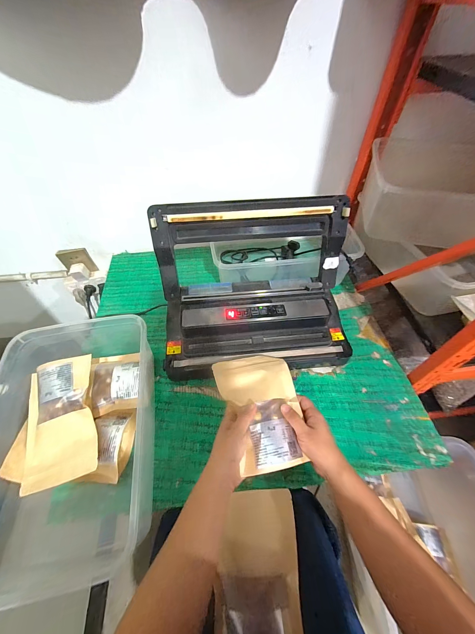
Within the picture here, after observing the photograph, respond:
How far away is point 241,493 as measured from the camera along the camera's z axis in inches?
16.53

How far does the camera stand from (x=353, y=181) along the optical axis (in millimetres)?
670

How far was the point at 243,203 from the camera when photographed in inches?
20.74

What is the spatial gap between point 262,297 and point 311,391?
22.1cm

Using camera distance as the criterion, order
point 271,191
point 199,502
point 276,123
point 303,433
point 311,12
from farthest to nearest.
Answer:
point 271,191 → point 276,123 → point 311,12 → point 303,433 → point 199,502

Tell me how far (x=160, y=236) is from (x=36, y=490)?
0.477 m

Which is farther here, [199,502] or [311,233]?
[311,233]

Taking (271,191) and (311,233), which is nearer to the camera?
(311,233)

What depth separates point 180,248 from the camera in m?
0.790

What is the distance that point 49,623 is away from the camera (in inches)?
21.32

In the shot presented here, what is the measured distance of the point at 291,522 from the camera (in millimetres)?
394

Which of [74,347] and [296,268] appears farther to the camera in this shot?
[296,268]

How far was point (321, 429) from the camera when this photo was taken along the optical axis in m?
0.394

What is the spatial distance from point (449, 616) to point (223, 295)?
530mm

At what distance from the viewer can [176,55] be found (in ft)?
1.535

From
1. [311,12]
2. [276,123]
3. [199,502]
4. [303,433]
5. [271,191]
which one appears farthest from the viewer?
[271,191]

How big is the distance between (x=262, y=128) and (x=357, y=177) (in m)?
0.274

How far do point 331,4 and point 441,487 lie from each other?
1.172 m

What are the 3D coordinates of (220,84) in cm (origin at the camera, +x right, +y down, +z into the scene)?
(-3.3, -46.8, 50.7)

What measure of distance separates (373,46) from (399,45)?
0.054 meters

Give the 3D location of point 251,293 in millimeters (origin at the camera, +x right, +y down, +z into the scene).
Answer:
(31, -53, 568)

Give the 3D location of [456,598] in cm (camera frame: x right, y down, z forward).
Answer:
(23.6, 30.3, 27.2)

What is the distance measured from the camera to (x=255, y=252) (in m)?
0.753
